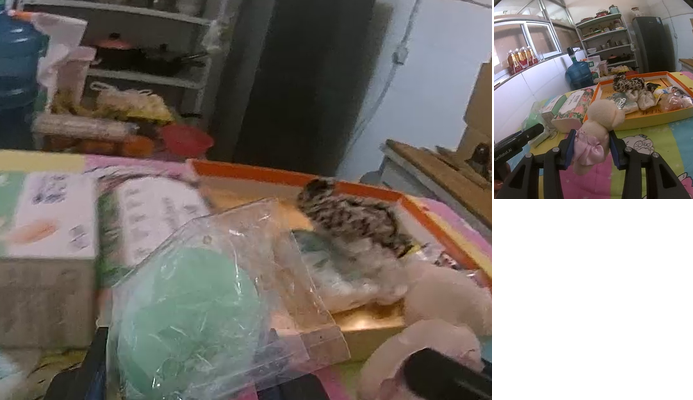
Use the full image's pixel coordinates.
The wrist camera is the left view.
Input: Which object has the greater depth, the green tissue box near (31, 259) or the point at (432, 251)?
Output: point at (432, 251)
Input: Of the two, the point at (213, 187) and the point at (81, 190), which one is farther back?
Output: point at (213, 187)
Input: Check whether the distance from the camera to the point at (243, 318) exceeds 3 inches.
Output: Yes.
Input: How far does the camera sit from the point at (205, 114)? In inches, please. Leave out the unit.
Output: 92.4
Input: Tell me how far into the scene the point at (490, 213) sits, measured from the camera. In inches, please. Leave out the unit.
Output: 39.1
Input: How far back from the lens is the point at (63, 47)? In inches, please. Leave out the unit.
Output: 45.4
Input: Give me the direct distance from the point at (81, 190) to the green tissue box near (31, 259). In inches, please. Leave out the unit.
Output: 2.5
